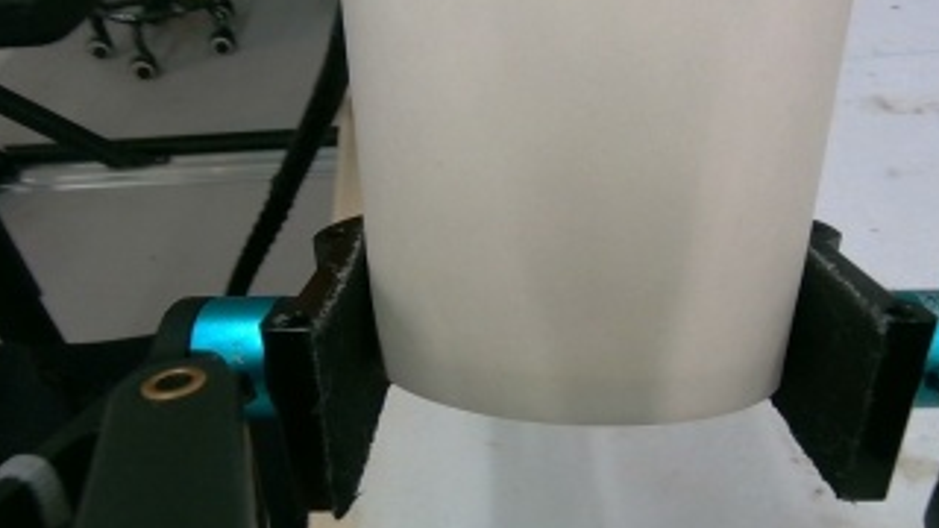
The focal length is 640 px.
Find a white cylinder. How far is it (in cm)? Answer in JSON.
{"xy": [594, 80], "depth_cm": 6.7}
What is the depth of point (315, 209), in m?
1.28
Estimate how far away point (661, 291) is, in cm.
7.5
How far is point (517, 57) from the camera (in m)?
0.07
